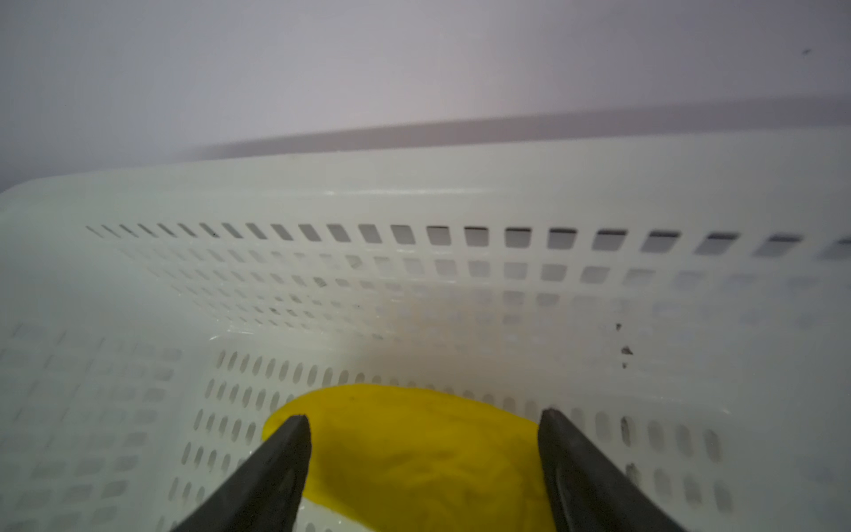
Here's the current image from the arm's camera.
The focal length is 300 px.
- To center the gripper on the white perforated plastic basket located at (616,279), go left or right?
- right
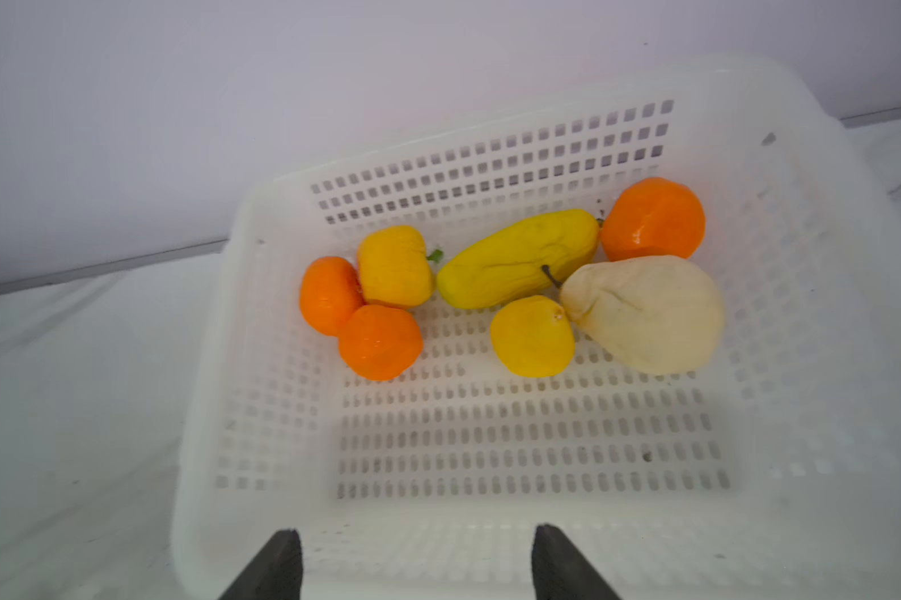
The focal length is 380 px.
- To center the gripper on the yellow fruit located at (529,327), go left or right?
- right
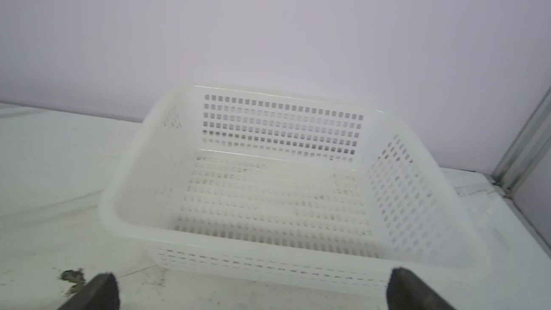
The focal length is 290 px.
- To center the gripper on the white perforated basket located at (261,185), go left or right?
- right
